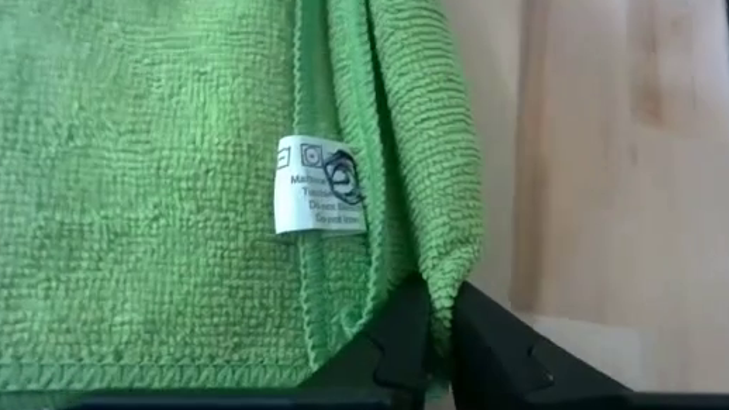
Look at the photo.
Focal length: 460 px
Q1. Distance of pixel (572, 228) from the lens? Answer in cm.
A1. 12.6 cm.

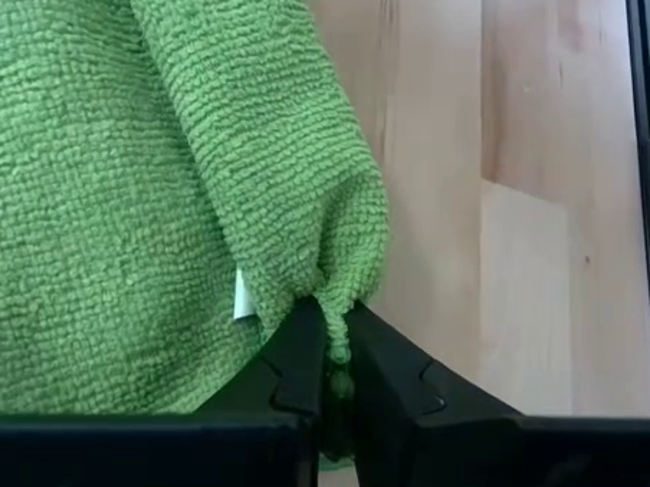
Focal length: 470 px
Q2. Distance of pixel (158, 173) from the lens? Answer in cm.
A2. 10.3 cm.

